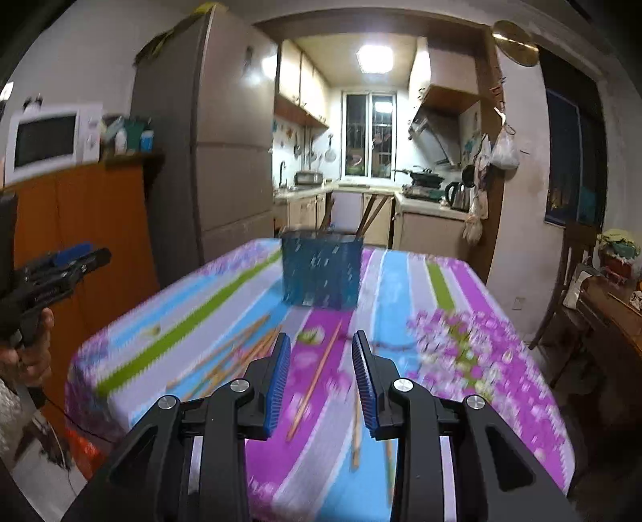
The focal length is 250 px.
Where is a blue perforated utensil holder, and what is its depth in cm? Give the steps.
Pixel: (322, 263)
Opposite edges: (282, 266), (360, 271)
Size in pixels = sqrt((360 - 282)^2 + (271 - 266)^2) = 78 px
Actual size ≈ 14.3 cm
Distance = focal length * actual size / size in pixels = 250 * 14.3 / 78 = 45.8 cm
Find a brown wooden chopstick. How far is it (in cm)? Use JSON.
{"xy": [326, 354], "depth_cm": 34.7}
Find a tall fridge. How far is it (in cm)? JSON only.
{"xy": [206, 91], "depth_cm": 68.6}
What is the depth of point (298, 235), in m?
0.47
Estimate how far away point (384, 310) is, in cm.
46.2
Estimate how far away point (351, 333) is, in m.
0.40
